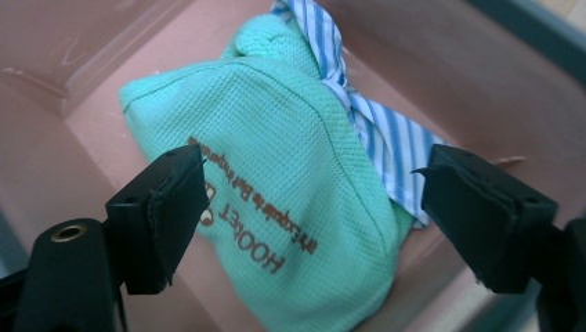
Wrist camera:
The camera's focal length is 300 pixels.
Let me know the depth of the point at (279, 314). Roughly is fine. 15 cm.
Point to a blue-and-white striped cloth, then give the depth in cm. Not visible? Then just say "skip". (387, 132), 17 cm
Could you estimate how far the point at (115, 125) is from the camera? Roughly is fine. 21 cm.
